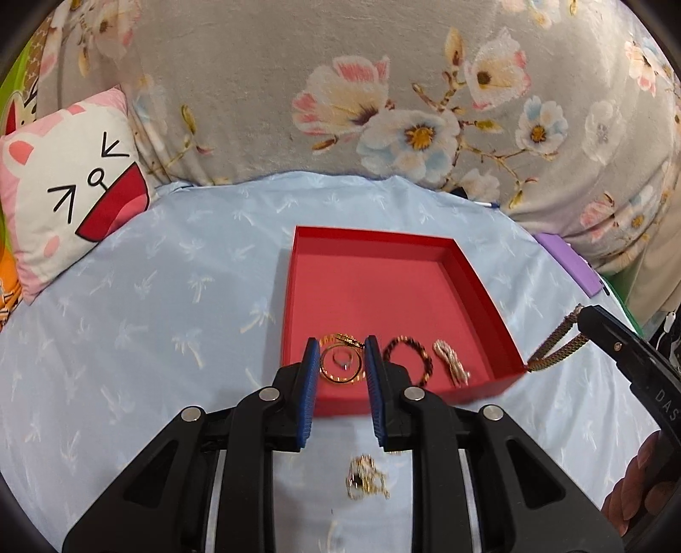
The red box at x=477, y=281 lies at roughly 0.313 m from the camera.
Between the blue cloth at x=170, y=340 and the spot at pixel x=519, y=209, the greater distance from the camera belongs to the spot at pixel x=519, y=209.
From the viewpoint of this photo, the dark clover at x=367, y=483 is 0.166 m away.
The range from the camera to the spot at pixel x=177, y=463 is 0.041 m.
